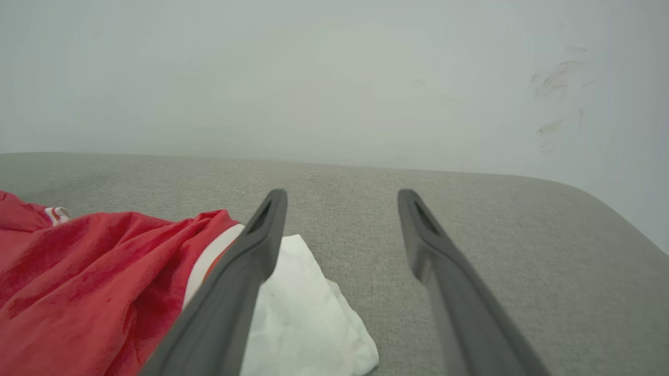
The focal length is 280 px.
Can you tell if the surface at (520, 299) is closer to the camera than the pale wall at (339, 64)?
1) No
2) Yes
2
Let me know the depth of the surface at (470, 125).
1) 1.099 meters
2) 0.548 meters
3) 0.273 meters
2
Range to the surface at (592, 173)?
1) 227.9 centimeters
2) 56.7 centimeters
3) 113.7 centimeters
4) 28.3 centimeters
2
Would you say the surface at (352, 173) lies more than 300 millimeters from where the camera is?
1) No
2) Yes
2
